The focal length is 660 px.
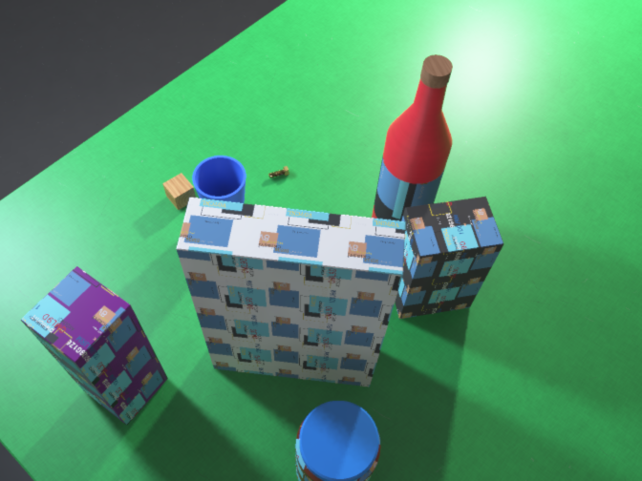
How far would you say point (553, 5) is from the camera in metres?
1.163

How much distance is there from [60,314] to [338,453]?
0.953 ft

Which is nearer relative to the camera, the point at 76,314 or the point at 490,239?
the point at 76,314

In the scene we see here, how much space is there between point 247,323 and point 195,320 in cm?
18.7

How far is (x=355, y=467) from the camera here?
62.6cm

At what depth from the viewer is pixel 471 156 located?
98.4 cm

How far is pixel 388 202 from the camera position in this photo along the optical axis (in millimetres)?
825

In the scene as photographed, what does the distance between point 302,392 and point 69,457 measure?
0.272 meters

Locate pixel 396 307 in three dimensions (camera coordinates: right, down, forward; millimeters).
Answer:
(98, 87, 850)

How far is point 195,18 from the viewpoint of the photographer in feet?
7.391

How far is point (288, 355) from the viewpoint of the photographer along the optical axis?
2.421ft

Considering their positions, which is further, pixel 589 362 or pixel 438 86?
pixel 589 362

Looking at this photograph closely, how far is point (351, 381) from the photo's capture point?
78.9 centimetres

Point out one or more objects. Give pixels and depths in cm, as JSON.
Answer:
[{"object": "block", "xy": [179, 191], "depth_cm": 90.0}, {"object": "jar", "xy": [337, 444], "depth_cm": 63.7}, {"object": "box", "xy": [291, 288], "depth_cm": 59.2}, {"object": "bottle", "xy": [416, 146], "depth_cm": 72.8}]

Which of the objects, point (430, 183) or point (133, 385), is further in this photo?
point (430, 183)

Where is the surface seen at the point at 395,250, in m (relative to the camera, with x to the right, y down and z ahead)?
(0.064, 0.009, 0.559)

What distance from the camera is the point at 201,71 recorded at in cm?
105.4

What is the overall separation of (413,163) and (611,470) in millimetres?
422
